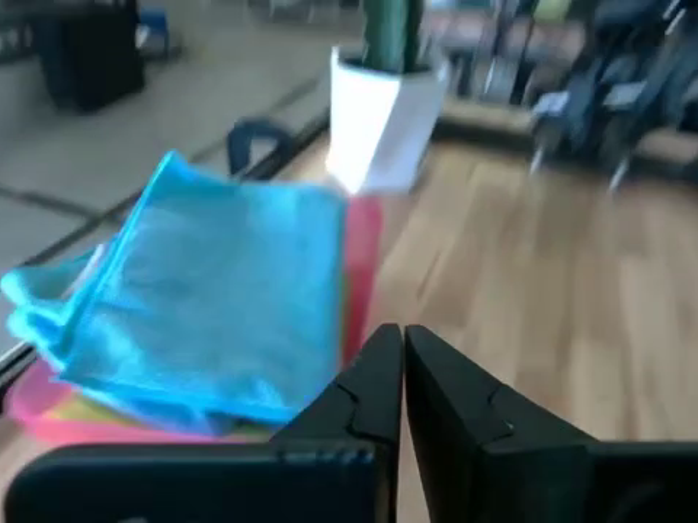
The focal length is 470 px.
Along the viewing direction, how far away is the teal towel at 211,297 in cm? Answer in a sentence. Along the camera's viewing axis, the teal towel at 211,297 is 27.6 centimetres out.
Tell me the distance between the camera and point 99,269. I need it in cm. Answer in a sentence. Relative to the camera, point 99,269 sits at a depth of 27.2 centimetres.
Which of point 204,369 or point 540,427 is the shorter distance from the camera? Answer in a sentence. Comparing point 204,369 with point 540,427, the nearer to the camera is point 540,427.
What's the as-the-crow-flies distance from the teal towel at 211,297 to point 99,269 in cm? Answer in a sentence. The Euclidean distance from the teal towel at 211,297 to point 99,269 measures 6.5 centimetres.
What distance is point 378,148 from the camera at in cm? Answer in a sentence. The photo places point 378,148 at a depth of 53.8 centimetres.
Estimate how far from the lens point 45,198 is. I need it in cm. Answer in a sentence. The z-distance from the camera to point 45,198 is 217.2 centimetres.
